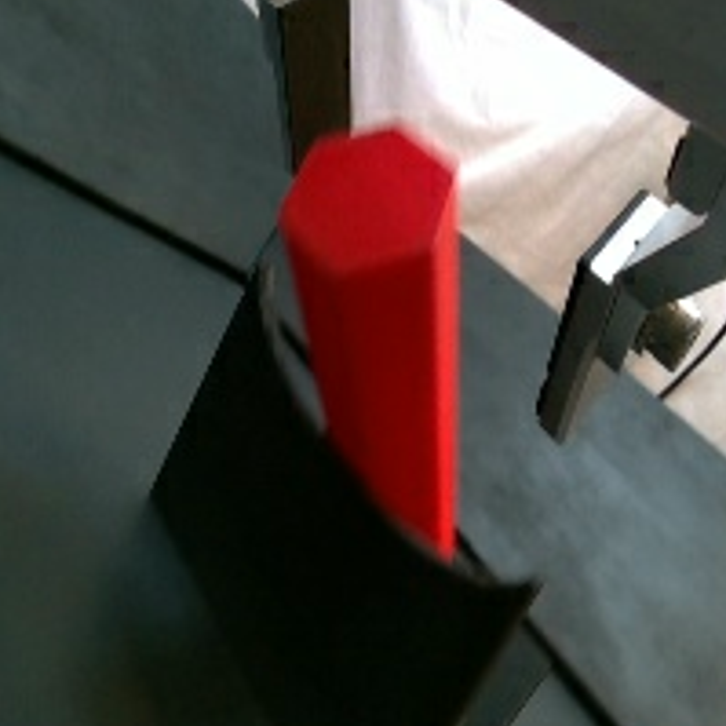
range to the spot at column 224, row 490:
188 millimeters
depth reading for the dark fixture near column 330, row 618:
159 millimeters
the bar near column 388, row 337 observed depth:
128 millimeters
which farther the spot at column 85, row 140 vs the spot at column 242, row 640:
The spot at column 85, row 140
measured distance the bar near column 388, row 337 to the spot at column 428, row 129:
614 millimeters
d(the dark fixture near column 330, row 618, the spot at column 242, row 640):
34 millimeters
